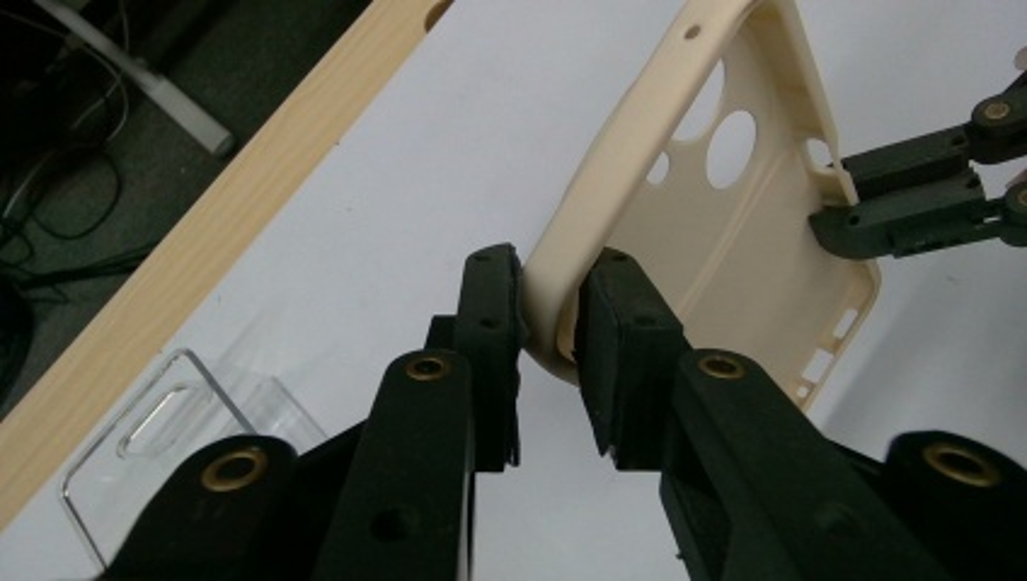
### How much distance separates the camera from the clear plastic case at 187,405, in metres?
0.352m

